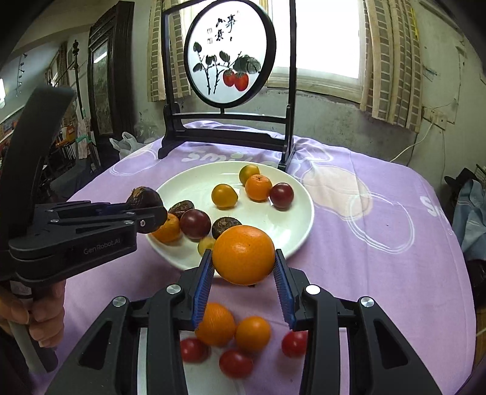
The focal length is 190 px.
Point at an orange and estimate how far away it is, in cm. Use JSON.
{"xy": [243, 251], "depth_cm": 10.4}
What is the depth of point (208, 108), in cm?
107.1
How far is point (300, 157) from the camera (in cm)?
44.4
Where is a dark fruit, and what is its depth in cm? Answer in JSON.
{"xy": [194, 221], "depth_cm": 23.0}
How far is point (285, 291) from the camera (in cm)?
8.2
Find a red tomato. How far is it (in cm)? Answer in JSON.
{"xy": [235, 365], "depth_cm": 11.6}
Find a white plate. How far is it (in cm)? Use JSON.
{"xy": [289, 227], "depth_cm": 26.4}
